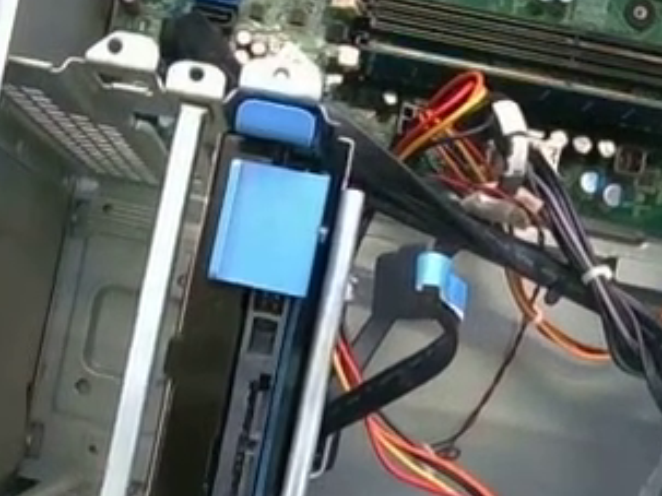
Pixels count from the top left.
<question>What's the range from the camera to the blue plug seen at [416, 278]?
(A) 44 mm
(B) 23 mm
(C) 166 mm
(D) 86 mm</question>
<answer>C</answer>
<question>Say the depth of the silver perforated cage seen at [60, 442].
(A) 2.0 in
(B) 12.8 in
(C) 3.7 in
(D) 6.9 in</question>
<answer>B</answer>
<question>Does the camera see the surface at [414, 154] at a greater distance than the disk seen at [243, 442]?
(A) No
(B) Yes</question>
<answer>B</answer>
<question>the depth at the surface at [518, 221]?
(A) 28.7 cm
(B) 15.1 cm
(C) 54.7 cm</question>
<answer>A</answer>
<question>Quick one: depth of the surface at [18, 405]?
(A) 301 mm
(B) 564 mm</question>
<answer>A</answer>
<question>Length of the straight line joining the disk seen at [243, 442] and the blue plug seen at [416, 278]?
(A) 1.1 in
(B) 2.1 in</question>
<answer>B</answer>
